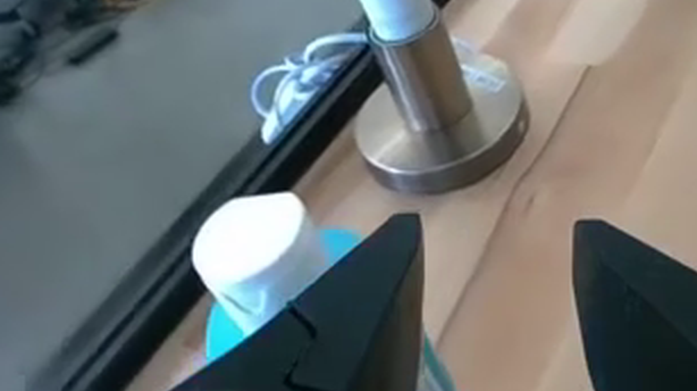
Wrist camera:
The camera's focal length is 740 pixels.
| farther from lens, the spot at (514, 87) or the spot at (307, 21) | spot at (307, 21) |
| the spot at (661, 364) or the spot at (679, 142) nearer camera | spot at (661, 364) |
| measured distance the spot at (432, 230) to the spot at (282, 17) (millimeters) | 2053 |
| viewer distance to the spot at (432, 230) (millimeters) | 371 |
